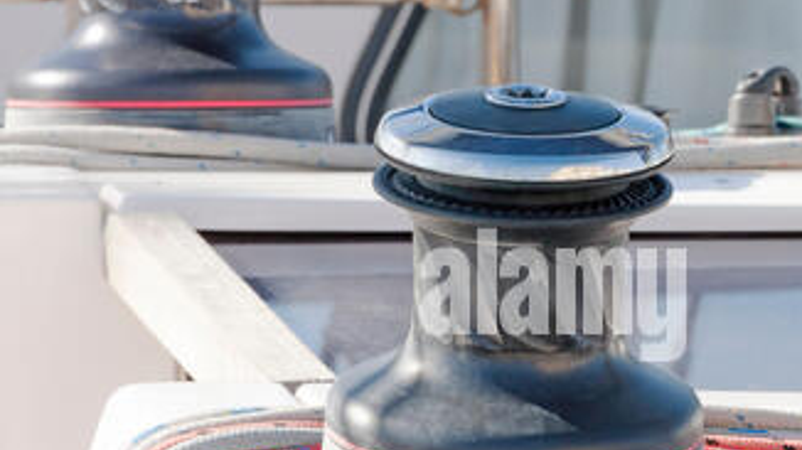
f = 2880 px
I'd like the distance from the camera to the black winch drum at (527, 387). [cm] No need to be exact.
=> 126cm.
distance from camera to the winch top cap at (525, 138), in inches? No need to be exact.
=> 49in.
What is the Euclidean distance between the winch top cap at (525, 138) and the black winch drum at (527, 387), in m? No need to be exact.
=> 0.11m.
